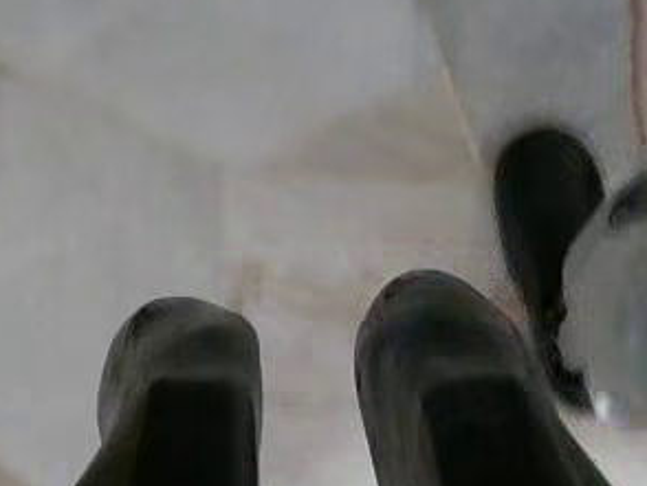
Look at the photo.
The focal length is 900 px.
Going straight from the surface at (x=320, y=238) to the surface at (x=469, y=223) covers 10 centimeters.
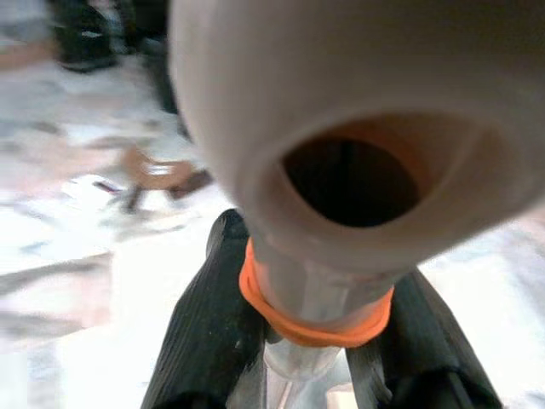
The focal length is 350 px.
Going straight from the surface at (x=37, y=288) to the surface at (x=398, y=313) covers 111 centimeters.
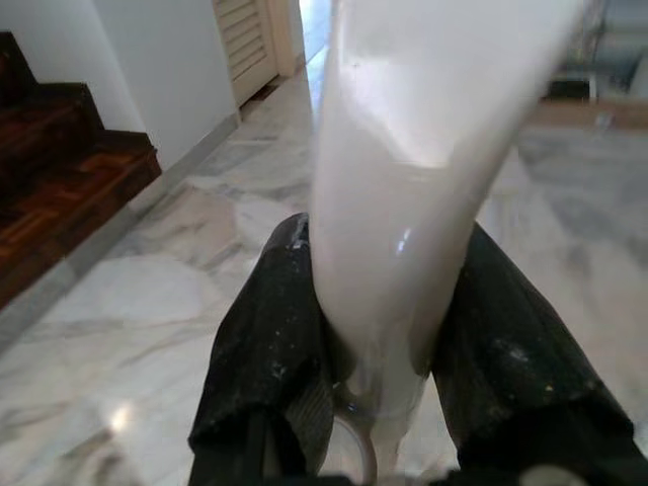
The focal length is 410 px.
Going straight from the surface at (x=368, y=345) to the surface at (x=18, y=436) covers 115 centimeters.
